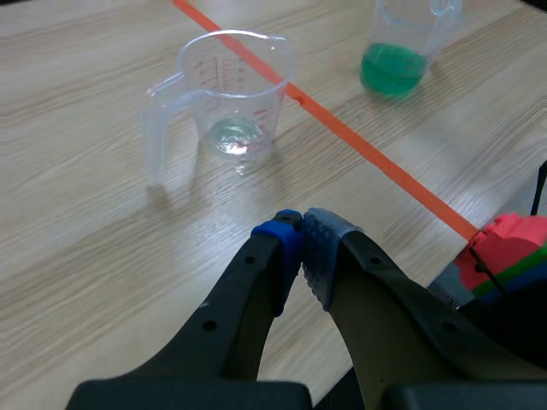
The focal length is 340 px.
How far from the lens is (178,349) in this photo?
63 millimetres

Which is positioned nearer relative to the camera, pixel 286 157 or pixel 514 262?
pixel 514 262

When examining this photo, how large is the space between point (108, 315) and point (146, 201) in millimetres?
99

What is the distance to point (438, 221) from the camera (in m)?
0.308

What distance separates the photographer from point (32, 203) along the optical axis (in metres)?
0.276

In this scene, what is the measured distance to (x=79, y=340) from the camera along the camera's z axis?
222 mm

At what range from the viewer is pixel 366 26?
0.507 meters

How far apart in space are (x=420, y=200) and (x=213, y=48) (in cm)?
23.8

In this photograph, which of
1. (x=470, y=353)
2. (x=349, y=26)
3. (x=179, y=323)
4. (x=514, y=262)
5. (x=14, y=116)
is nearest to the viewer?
(x=470, y=353)

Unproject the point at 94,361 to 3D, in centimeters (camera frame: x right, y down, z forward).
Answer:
(-11.8, 9.7, 21.5)

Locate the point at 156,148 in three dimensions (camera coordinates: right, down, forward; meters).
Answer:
(-0.096, -0.051, 0.269)

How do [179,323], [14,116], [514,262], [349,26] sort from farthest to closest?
[349,26] → [14,116] → [514,262] → [179,323]

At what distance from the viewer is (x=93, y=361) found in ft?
0.706

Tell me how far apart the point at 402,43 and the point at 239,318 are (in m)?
0.377

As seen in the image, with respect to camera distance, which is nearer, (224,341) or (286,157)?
(224,341)

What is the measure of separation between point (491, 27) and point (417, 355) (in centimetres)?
66.6

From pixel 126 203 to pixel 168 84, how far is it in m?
0.106

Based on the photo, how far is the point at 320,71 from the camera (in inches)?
16.70

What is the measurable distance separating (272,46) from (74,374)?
288 millimetres

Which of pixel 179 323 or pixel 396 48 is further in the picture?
pixel 396 48

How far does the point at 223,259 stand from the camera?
26.5 cm

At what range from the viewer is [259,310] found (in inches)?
3.48

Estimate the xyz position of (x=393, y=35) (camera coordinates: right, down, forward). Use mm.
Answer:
(124, -187, 352)
